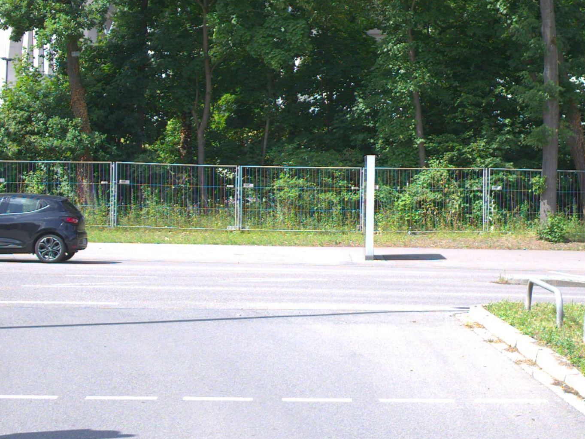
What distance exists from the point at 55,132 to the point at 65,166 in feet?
3.61

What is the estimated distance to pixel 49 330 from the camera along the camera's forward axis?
14.8m

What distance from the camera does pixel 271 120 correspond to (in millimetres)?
50699

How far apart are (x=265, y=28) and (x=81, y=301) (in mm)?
25711

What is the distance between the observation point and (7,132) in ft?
142

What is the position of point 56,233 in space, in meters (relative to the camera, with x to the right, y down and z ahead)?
(-4.88, 0.30, 30.61)

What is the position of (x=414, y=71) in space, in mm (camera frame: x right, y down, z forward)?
(3560, -4298, 42915)

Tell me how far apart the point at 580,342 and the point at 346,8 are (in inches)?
1290

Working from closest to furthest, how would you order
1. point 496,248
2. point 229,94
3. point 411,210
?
point 496,248 → point 411,210 → point 229,94

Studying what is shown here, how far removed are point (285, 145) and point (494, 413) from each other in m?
36.1

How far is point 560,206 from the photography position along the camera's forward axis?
39463 mm

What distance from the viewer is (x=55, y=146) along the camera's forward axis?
143ft

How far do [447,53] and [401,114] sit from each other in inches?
87.8

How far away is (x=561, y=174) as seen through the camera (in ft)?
129

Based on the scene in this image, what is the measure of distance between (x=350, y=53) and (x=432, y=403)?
36.4 meters

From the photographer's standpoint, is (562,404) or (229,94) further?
(229,94)

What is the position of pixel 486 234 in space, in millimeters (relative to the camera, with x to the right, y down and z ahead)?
(5403, 412, 40858)

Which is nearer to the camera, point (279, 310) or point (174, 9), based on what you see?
point (279, 310)

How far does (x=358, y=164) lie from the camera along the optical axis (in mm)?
43982

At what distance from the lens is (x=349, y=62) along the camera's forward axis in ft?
151

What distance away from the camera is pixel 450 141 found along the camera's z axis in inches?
1705

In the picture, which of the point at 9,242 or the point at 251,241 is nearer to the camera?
the point at 9,242

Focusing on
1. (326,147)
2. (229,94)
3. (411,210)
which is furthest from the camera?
(229,94)
